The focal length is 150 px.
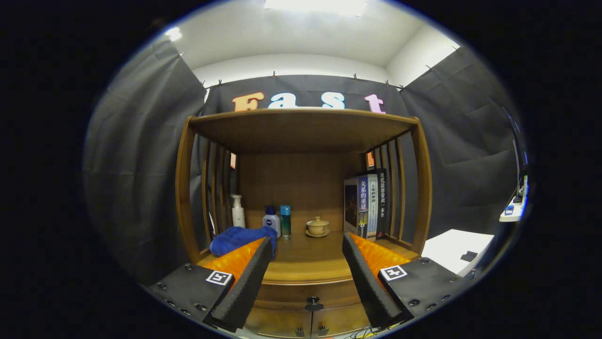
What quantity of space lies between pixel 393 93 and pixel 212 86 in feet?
6.526

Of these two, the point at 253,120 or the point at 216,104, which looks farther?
the point at 216,104

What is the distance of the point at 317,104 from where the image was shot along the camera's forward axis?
3.902 feet

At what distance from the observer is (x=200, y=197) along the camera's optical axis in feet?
3.151

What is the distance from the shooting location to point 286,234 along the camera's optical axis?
1.722 ft

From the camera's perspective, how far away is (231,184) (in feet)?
1.756

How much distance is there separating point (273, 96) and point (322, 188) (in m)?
1.078

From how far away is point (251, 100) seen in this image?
45.22 inches

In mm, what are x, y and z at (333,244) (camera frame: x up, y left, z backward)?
(-262, -94, -463)

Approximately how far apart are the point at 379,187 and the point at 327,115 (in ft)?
1.020

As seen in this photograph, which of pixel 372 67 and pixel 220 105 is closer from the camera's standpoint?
pixel 220 105

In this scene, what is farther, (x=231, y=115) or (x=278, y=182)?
(x=278, y=182)

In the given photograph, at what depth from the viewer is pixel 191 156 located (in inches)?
11.62

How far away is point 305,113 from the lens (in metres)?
0.296

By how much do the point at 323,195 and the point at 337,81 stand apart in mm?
1379

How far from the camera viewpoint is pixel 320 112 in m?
0.291

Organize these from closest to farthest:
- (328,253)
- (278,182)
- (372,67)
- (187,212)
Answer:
(187,212), (328,253), (278,182), (372,67)

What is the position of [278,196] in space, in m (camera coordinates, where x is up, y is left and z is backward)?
(-0.095, 0.110, -0.615)

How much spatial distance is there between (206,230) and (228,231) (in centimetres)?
7.5

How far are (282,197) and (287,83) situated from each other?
4.144ft

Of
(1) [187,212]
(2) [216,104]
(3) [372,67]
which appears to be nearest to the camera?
(1) [187,212]

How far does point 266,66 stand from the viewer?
52.29 inches

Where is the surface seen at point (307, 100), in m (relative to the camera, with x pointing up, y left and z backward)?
(0.753, -0.019, -1.189)
